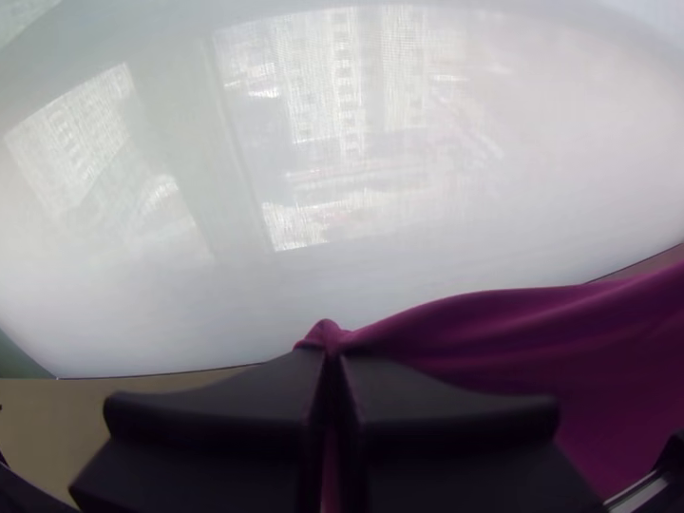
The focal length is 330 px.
Can you see whether pixel 341,143 or pixel 109,373 is farther from the camera? Answer in a sentence. Pixel 341,143 is further.
distance camera pixel 348,221
Tell me briefly. Roughly 223 millimeters.
Pixel 608,240 or pixel 142,226: which one is farther away from the camera? Answer in a sentence. The farther one is pixel 142,226.
Length of the straight line joining pixel 142,226 and pixel 109,373? Tell me briefly. Estimated: 136 millimeters.
